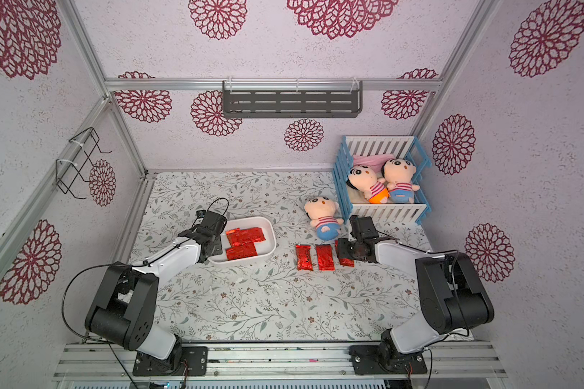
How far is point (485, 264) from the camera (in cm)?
80.5
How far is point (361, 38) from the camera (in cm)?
85.9
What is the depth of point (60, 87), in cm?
76.1
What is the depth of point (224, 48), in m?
0.874
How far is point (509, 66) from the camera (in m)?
0.724
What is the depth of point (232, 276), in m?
0.921
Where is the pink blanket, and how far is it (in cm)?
(376, 162), 111.7 cm
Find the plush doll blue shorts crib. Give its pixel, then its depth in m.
(398, 173), 1.020 m
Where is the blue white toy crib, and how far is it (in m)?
(378, 178), 1.053 m
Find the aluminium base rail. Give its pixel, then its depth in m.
(82, 361), 0.765 m
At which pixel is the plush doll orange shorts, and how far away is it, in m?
(364, 179), 1.030 m
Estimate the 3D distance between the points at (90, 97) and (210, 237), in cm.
66.1
